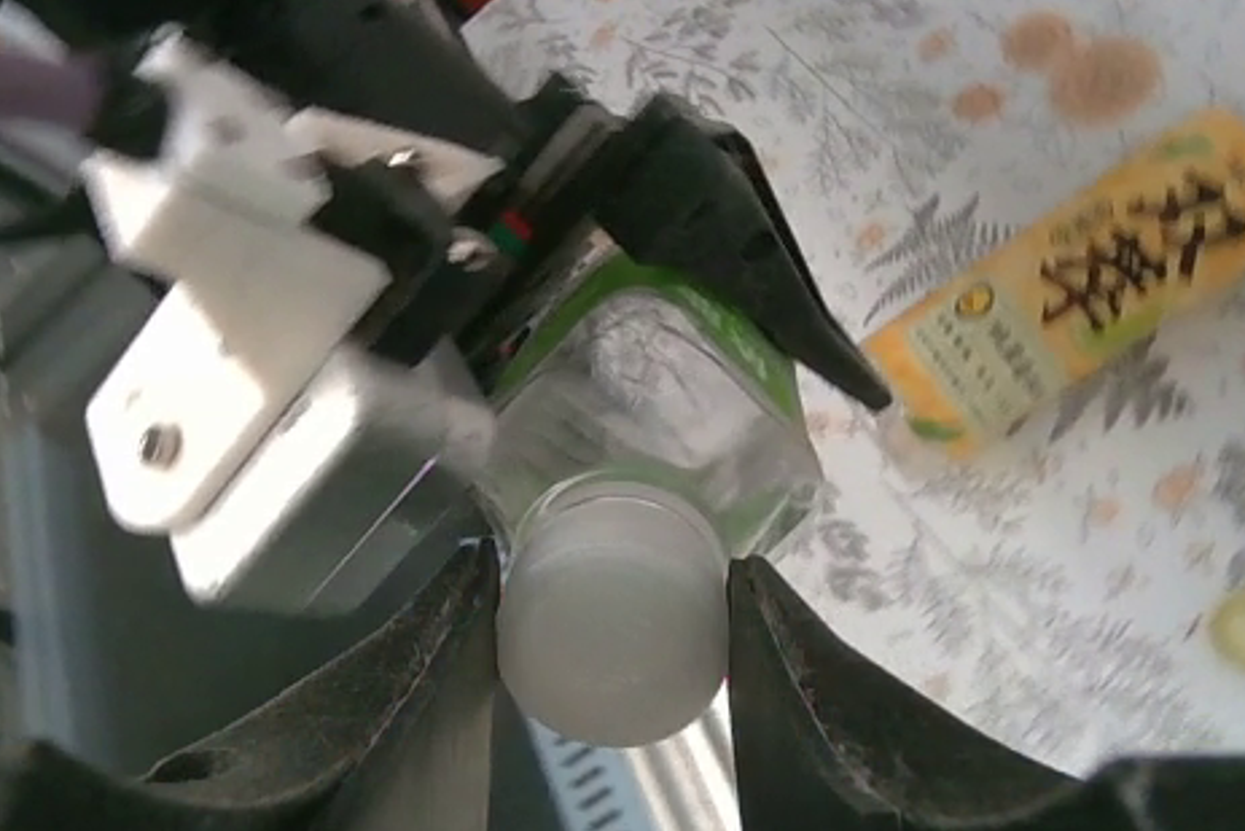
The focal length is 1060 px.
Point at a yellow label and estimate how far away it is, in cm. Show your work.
Position in the image: (1200, 203)
Edge pixels: (1045, 219), (1129, 345)
Size in pixels = √((1129 − 1045)² + (345 − 219)²) = 151 px
True size ≈ 5.7 cm
Distance = focal length × true size / size in pixels = 1060 × 5.7 / 151 = 40.0 cm
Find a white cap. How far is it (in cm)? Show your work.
Position in the image: (614, 633)
Edge pixels: (613, 482), (613, 746)
Size in pixels = 746 − 482 = 264 px
True size ≈ 3.5 cm
Distance = focal length × true size / size in pixels = 1060 × 3.5 / 264 = 14.1 cm
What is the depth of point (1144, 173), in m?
0.388
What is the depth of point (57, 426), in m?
0.848
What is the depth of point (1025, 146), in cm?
48.4
